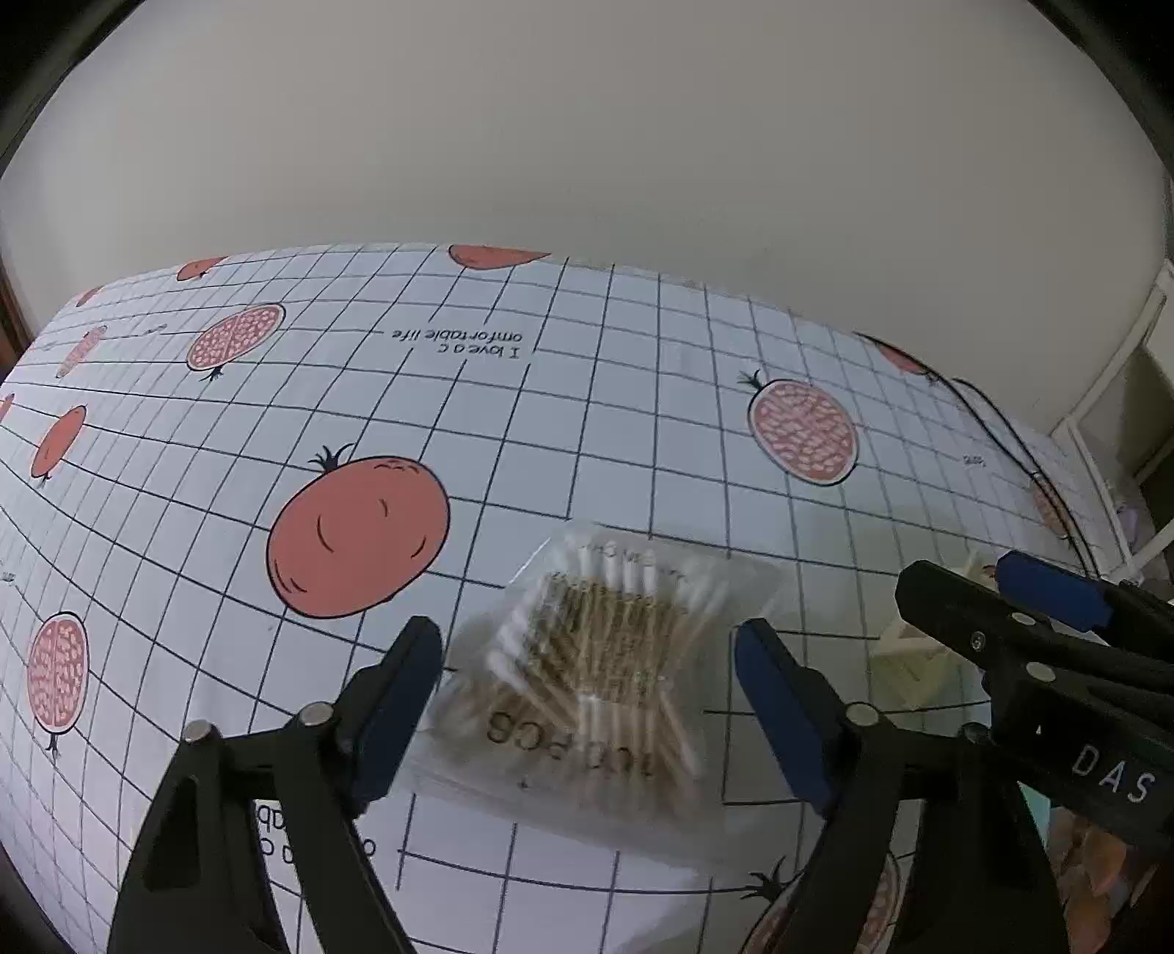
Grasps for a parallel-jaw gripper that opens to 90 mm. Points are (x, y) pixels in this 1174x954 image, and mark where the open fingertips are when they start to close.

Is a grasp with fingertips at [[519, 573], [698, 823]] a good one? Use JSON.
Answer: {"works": true}

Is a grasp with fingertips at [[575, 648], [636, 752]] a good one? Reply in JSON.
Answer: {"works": false, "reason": "too_narrow"}

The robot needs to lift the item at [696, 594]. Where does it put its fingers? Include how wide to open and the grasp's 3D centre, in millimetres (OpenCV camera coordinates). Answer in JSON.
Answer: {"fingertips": [[427, 682], [696, 703]], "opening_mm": 75, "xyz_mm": [-6, 52, 114]}

